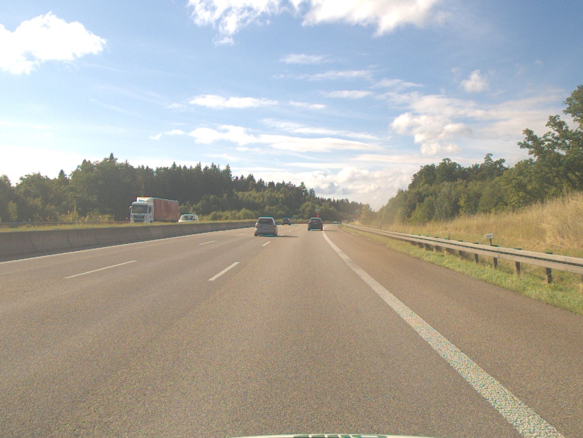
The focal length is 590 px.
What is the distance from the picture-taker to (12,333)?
304 inches

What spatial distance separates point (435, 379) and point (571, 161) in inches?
2331

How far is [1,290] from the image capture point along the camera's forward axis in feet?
39.1

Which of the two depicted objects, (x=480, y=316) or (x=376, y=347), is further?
(x=480, y=316)

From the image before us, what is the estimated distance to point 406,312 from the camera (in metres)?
9.50

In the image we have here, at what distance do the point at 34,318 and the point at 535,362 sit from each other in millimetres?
6871

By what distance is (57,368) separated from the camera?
5896 mm

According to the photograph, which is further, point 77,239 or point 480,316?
point 77,239

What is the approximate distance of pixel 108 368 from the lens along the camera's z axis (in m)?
5.94

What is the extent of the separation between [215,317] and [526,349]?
4432mm

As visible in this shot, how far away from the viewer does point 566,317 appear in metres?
9.15

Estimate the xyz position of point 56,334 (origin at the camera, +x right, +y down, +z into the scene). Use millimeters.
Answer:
(-3010, 1408, 7641)

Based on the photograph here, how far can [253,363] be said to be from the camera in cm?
616

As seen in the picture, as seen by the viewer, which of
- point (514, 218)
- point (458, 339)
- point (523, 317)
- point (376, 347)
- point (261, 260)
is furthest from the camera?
point (514, 218)

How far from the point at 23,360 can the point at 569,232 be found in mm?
18168

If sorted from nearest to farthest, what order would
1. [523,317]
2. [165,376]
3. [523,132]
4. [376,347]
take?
[165,376]
[376,347]
[523,317]
[523,132]

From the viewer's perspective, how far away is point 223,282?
1379 centimetres

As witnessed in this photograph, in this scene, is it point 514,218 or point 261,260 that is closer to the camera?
point 261,260

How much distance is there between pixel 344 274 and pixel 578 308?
7017mm

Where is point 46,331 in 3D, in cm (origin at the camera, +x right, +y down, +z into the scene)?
(-319, 140, 776)

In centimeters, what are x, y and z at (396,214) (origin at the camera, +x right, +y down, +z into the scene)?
(1368, -55, 7635)

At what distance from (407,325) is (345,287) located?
446 centimetres

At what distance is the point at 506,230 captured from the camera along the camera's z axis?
26040mm
